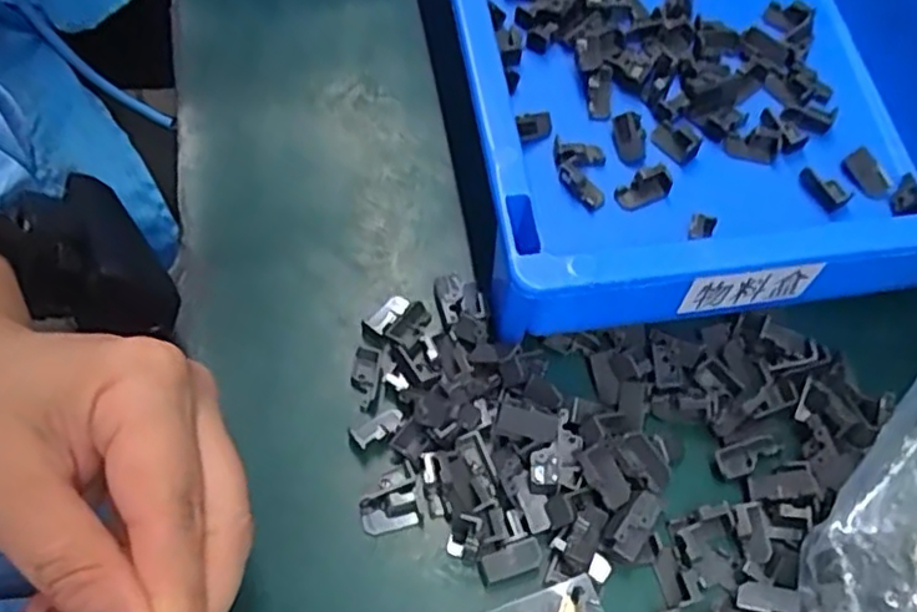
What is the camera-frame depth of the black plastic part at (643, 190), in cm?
32.1
